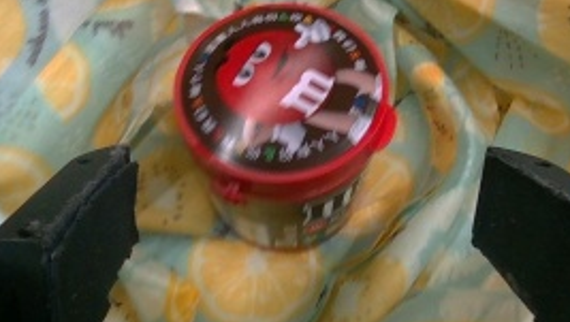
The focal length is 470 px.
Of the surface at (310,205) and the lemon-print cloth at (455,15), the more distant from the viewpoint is the lemon-print cloth at (455,15).
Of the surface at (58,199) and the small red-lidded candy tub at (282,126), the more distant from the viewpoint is the small red-lidded candy tub at (282,126).
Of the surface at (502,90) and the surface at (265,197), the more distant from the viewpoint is the surface at (502,90).
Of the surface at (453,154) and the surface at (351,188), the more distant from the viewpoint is the surface at (453,154).
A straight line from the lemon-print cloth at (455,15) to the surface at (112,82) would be 0.13 m long.
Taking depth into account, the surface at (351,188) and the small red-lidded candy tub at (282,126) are 0.03 m apart.
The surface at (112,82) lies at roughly 0.15 m from the camera.
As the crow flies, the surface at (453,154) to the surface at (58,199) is 0.14 m.
